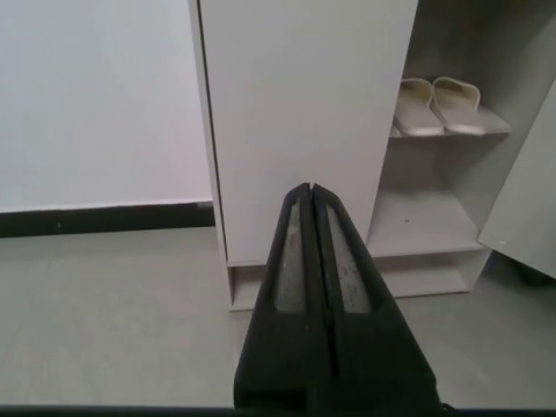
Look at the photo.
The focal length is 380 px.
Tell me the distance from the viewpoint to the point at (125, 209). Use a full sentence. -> The point at (125, 209) is at a depth of 90.4 centimetres.
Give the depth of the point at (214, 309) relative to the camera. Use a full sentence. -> The z-distance from the camera to the point at (214, 309) is 78.3 centimetres.
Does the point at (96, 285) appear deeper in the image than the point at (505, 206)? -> Yes.
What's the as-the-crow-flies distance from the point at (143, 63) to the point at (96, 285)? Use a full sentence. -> The Euclidean distance from the point at (143, 63) to the point at (96, 285) measures 47.4 centimetres.
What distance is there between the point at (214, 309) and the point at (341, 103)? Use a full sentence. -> The Euclidean distance from the point at (214, 309) to the point at (341, 103) measures 49.3 centimetres.
